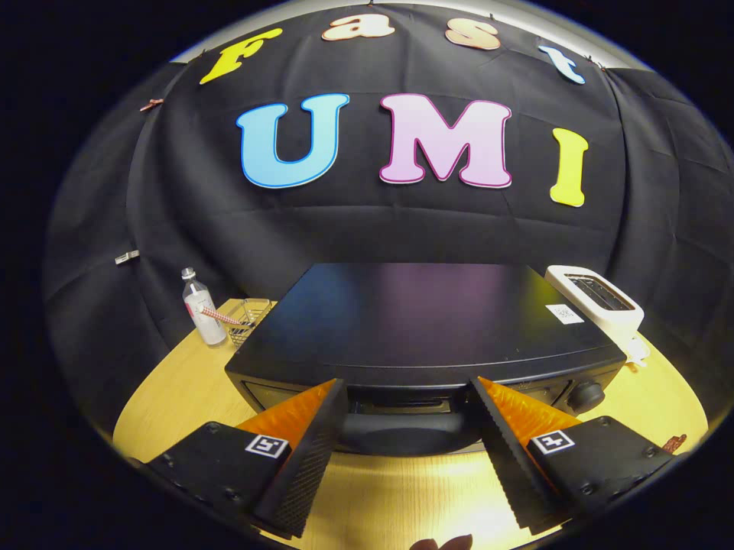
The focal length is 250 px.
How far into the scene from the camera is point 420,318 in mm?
200

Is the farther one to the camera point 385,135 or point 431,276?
point 385,135

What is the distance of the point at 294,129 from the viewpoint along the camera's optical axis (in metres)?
0.555

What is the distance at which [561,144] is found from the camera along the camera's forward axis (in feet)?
1.603

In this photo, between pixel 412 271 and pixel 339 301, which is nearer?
pixel 339 301

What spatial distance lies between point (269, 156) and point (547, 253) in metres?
0.890

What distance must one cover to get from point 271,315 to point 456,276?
203 mm

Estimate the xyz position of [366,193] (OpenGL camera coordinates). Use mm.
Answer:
(-6, 242, -621)

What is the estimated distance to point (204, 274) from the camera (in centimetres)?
71.6

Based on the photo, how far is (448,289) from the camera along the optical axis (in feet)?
0.809

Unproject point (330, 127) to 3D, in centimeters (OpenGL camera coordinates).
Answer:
(-11.3, 44.7, -55.0)

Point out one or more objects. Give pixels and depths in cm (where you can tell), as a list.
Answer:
- toaster oven (420, 328): 18.7 cm
- counter (160, 397)

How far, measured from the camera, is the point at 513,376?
126 mm

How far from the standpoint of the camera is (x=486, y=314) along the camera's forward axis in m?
0.197

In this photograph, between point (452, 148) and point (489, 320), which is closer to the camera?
point (489, 320)

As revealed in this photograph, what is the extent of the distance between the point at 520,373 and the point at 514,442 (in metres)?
0.080

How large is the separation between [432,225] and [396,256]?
13.6cm

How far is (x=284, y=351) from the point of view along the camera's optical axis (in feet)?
0.556
